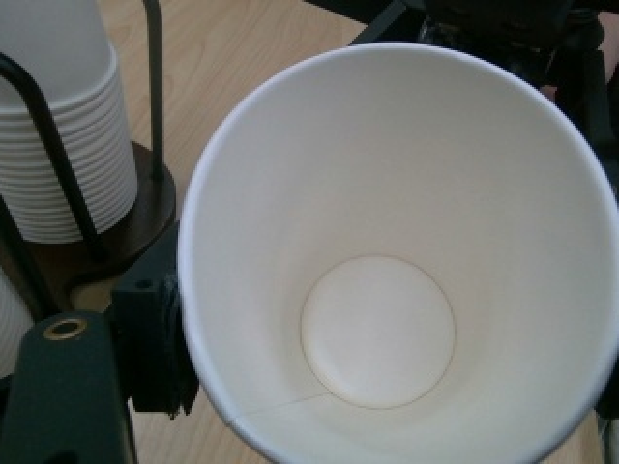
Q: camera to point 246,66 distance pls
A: About 14.9 inches.
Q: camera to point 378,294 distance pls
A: About 5.2 inches.
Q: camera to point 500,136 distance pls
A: About 3.1 inches.
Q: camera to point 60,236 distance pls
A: About 8.7 inches.
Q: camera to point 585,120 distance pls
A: About 5.5 inches.
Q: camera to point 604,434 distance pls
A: About 9.6 inches.
